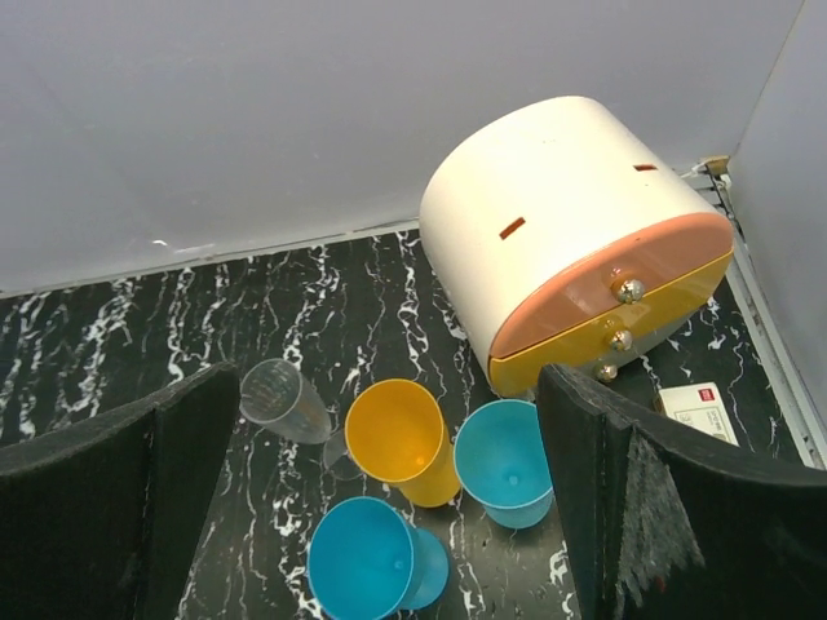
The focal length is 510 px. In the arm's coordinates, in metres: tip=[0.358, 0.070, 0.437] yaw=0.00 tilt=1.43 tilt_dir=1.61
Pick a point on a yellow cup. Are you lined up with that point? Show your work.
Yellow cup: pixel (397, 439)
Spot straight below the gripper: (500, 543)
Gap right in the image ≈ -0.080 m
Gap up in the image ≈ 0.082 m
Image right, in the arm's axes = (cos(yaw), sin(yaw)) = (cos(0.00), sin(0.00)) = (1.000, 0.000)
Image up, in the arm's axes = (-sin(yaw), cos(yaw)) = (0.000, 1.000)
Move = gap right × image right + gap up × image up = -0.080 × (1.000, 0.000) + 0.082 × (0.000, 1.000) = (-0.080, 0.082) m
Target = tip + move = (0.358, 0.070) + (-0.080, 0.082) = (0.278, 0.152) m
Length of the move = √((-0.080)² + 0.082²) = 0.115 m
Lined up (within 0.02 m)? 0.115 ≥ 0.02, so no
